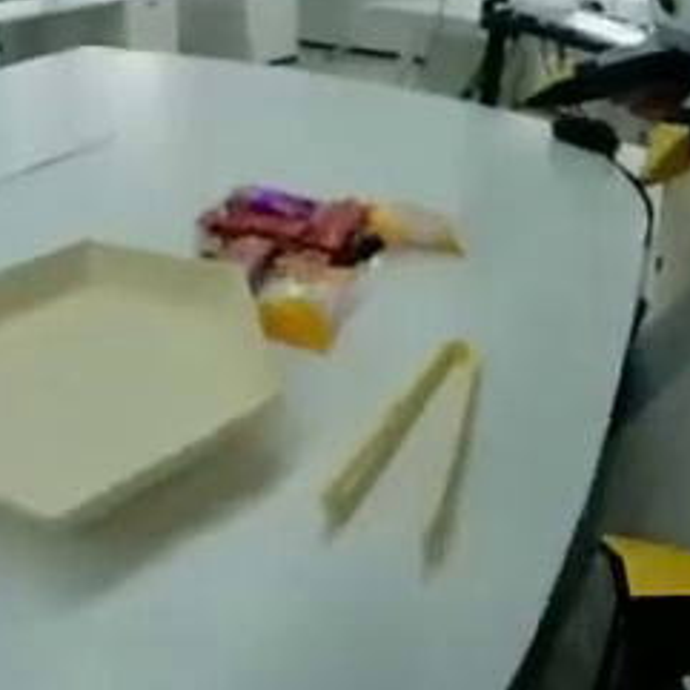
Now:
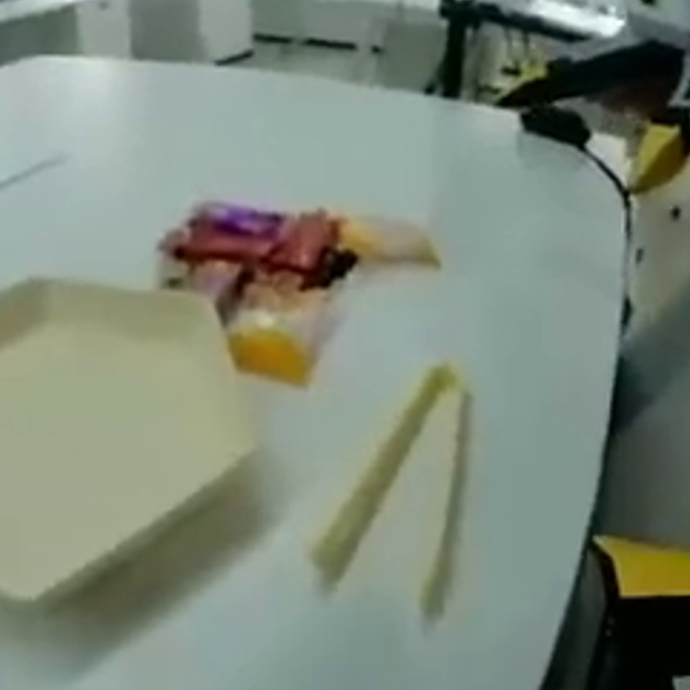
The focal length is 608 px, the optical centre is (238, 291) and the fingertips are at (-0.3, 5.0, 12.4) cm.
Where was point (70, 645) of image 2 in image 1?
[88, 568]
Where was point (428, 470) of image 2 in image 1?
[436, 433]
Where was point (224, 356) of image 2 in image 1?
[253, 321]
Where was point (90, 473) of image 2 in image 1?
[119, 415]
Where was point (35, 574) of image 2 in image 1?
[62, 495]
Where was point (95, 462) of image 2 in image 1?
[125, 406]
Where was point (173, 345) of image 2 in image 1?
[205, 308]
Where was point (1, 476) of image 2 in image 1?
[35, 414]
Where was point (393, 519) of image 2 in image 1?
[399, 474]
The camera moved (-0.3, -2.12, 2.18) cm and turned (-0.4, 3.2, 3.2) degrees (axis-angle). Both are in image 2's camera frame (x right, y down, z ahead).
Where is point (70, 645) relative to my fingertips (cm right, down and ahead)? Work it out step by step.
Match in image 1: (88, 568)
Lens distortion: too large to triangulate
Depth by eye ≈ 19.9 cm
Right of the camera ≈ -6.5 cm
Down from the camera ≈ 13.6 cm
Offset = (right, down, depth) − fingertips = (-6.5, 13.6, 19.9) − (-0.3, 5.0, 12.4) = (-6.2, 8.6, 7.5) cm
Between the fingers? no
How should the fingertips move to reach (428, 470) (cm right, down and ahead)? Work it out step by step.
Match in image 1: (436, 433)
Lens distortion: too large to triangulate
Depth by eye ≈ 26.9 cm
Right of the camera ≈ 9.0 cm
Down from the camera ≈ 8.5 cm
Offset = (right, down, depth) − fingertips = (9.0, 8.5, 26.9) − (-0.3, 5.0, 12.4) = (9.3, 3.5, 14.5) cm
Between the fingers? no
